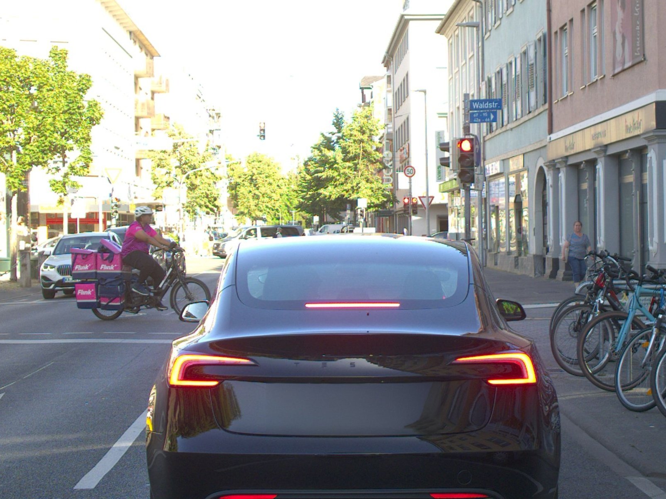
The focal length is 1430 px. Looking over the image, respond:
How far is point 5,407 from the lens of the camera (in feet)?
39.6

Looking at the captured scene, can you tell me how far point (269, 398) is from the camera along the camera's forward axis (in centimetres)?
579

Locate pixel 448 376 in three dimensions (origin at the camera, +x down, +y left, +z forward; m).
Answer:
(0.51, -0.47, 5.77)

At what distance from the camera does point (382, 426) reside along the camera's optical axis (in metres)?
5.74

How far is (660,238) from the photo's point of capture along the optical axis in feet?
98.3

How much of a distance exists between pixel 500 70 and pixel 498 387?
48746 millimetres

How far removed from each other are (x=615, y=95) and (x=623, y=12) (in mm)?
2039

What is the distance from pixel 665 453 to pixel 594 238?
858 inches

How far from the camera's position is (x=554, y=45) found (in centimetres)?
4187

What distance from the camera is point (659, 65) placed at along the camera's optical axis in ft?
92.2

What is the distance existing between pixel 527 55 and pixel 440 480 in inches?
1642

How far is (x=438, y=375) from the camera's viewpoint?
5804mm

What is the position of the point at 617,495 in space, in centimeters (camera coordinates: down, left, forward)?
(137, -159, 795)

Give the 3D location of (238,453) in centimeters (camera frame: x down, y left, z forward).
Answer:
(81, 38, 573)

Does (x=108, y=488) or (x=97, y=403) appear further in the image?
(x=97, y=403)

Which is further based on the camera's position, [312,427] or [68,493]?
[68,493]

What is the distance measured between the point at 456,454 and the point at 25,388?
859 centimetres

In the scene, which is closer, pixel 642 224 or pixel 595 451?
pixel 595 451

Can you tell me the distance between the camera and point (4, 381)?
14.4 metres

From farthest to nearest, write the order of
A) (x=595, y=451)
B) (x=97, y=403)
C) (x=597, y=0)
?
(x=597, y=0) → (x=97, y=403) → (x=595, y=451)

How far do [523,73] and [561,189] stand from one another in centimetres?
974

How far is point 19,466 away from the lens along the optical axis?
9094 mm

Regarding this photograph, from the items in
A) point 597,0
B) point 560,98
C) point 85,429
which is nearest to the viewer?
point 85,429
